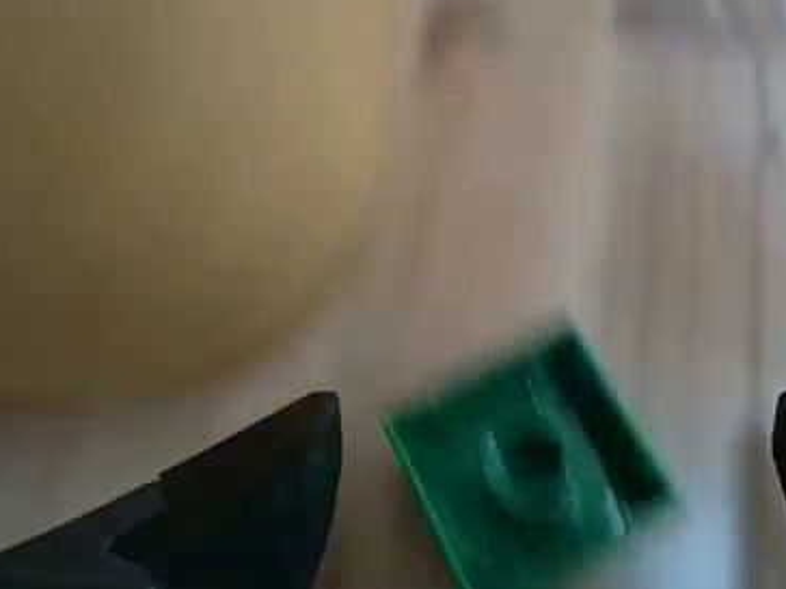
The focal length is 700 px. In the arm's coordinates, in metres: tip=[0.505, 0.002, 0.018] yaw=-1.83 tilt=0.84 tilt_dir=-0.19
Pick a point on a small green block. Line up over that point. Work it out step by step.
Small green block: pixel (530, 462)
Where the gripper would land: (557, 423)
Offset right in the picture ≈ -0.004 m
Offset up in the picture ≈ -0.008 m
Picture right, in the arm's axes = (cos(yaw), sin(yaw)) = (cos(-1.83), sin(-1.83)) = (-0.256, -0.967)
Picture up, in the arm's axes = (-sin(yaw), cos(yaw)) = (0.967, -0.256)
Move = offset right · picture right + offset up · picture up = -0.004 · (-0.256, -0.967) + (-0.008) · (0.967, -0.256) = (-0.007, 0.006) m
Target = tip + move = (0.505, 0.002) + (-0.007, 0.006) = (0.498, 0.008) m
Length of the move = √((-0.007)² + 0.006²) = 0.009 m
Already lined up (within 0.02 m)? 0.009 < 0.02, so yes
